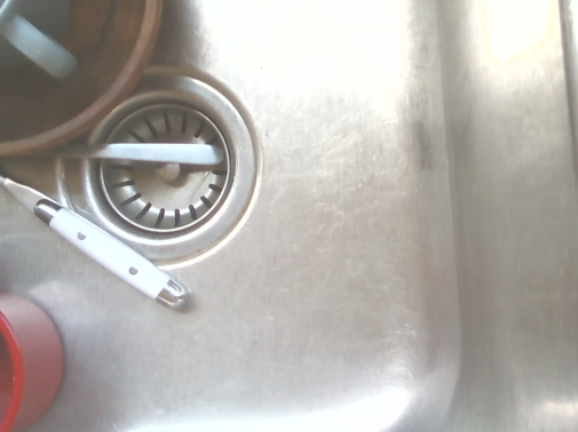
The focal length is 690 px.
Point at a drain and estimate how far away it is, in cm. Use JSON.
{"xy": [161, 198], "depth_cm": 41.3}
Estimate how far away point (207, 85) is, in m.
0.412
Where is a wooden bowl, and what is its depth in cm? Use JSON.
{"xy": [9, 111], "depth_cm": 39.8}
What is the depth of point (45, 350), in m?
0.379
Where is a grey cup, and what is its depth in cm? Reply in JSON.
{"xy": [12, 6], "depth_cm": 32.1}
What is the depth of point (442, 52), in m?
0.389
